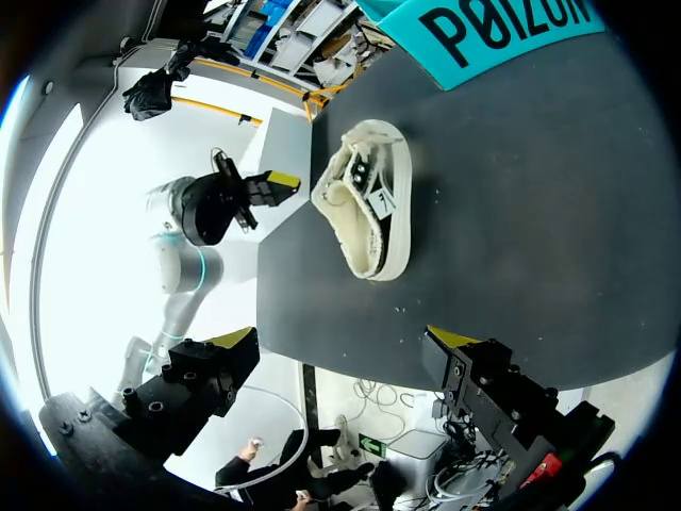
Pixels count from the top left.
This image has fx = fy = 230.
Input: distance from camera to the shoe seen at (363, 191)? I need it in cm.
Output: 26.7
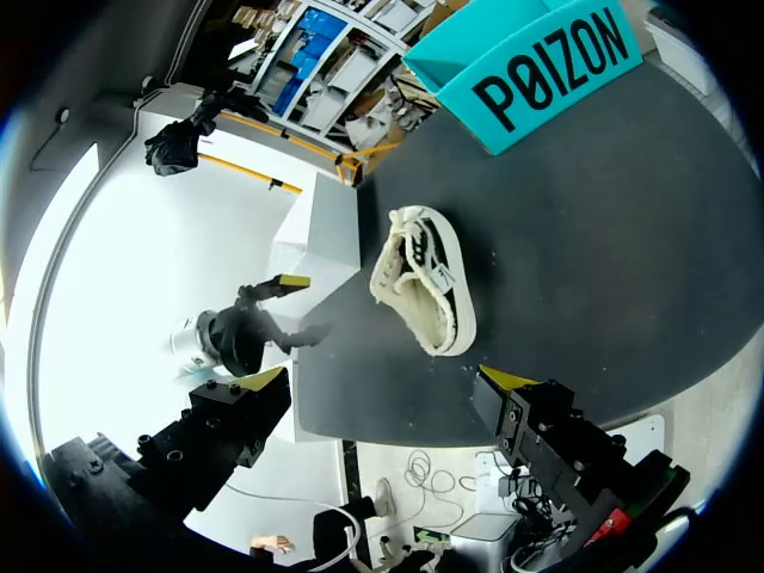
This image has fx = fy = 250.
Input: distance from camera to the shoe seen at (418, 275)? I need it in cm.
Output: 30.8
